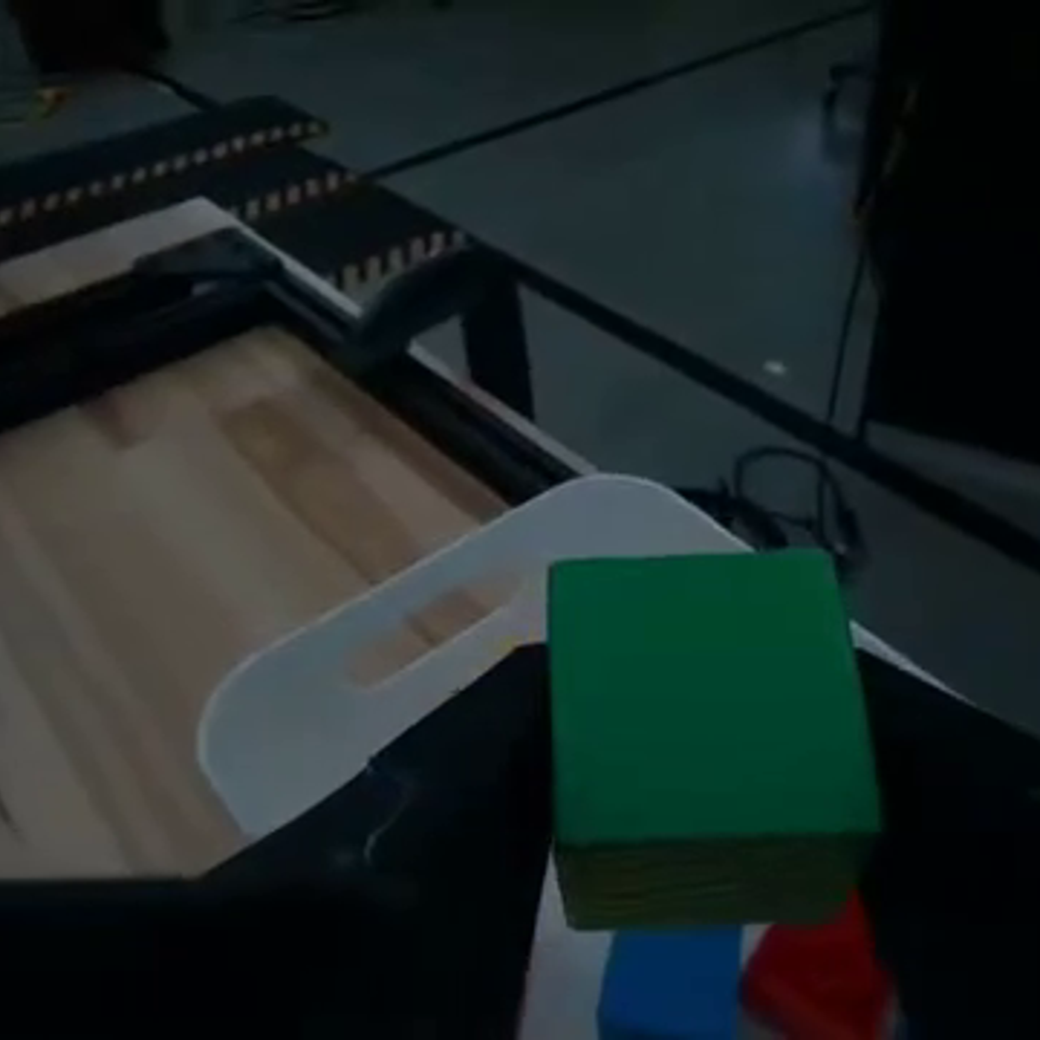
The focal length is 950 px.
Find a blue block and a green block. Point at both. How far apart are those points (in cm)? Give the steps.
Blue block: at (671, 969), depth ≈ 21.5 cm
Green block: at (717, 798), depth ≈ 8.1 cm
Difference across the image ≈ 7.8 cm
Depth difference = 21.5 − 8.1 = 13.4 cm
Distance = √(difference across the image² + depth difference²) = √(7.8² + 13.4²) = 15.5 cm
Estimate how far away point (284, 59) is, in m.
3.505
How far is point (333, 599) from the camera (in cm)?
34.7
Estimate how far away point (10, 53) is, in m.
3.545
